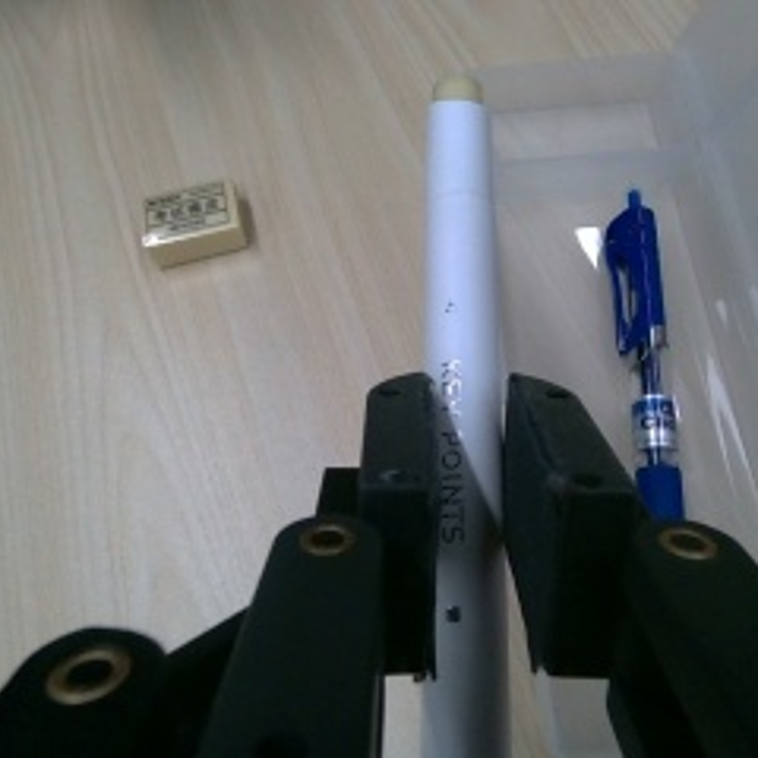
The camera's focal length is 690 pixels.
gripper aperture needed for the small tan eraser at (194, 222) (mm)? 33 mm.
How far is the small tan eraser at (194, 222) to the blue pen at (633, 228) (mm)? 141 mm.
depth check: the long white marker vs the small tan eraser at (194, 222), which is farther The small tan eraser.
